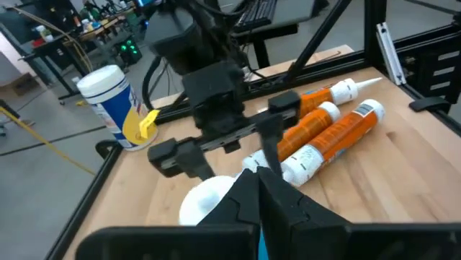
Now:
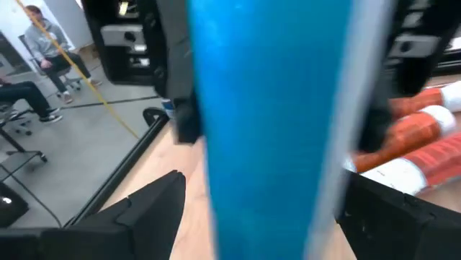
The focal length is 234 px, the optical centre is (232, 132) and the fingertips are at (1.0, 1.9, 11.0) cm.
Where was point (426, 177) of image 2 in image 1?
[323, 154]
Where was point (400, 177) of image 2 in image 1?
[306, 158]
